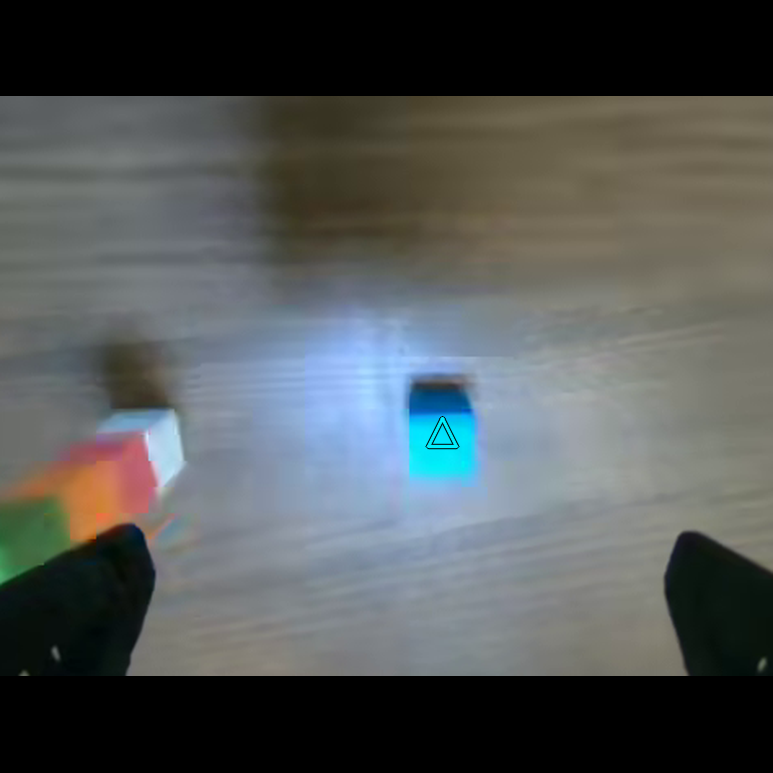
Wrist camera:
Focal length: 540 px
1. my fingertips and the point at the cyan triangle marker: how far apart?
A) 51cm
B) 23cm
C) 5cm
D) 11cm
D) 11cm
